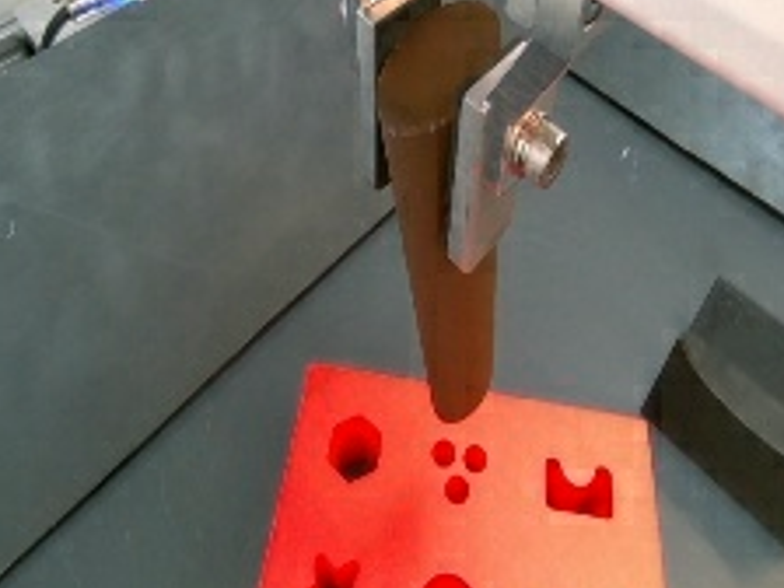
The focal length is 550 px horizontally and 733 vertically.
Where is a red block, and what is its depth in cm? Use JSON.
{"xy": [516, 540], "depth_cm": 32.3}
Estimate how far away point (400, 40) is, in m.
0.132
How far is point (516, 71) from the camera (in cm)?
11.0
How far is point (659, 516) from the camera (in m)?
0.380
